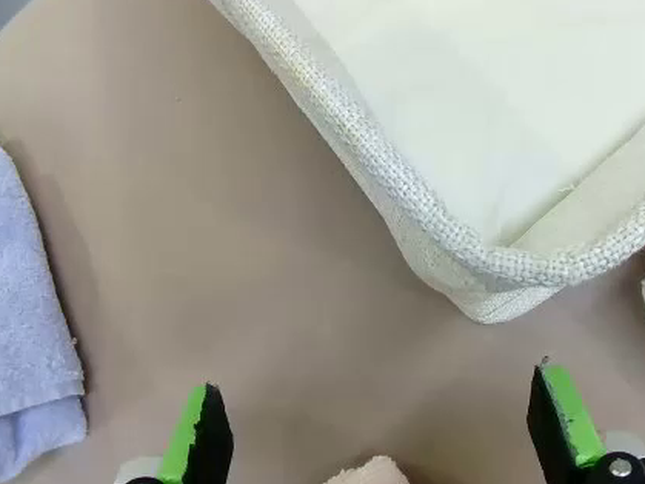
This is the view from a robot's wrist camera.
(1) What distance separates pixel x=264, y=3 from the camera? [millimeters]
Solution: 130
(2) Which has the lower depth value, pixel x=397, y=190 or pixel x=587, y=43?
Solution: pixel x=397, y=190
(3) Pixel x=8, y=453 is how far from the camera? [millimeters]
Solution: 225
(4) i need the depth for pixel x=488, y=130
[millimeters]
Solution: 238
